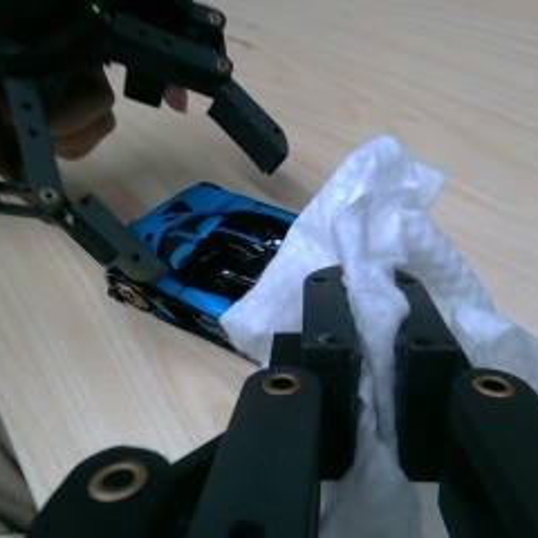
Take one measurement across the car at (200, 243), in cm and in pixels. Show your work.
True size ≈ 6.9 cm
Endpoints: (166, 322), (224, 191)
Size in pixels = √((224 − 166)² + (322 − 191)²) = 143 px
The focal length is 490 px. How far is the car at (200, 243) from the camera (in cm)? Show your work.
Distance = focal length × true size ÷ size in pixels = 490 × 6.9 ÷ 143 = 23.6 cm
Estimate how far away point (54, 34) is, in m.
0.18
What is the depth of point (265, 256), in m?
0.20
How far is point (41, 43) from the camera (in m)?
0.17
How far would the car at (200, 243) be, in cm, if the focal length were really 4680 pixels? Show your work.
Distance = focal length × true size ÷ size in pixels = 4680 × 6.9 ÷ 143 = 225.8 cm
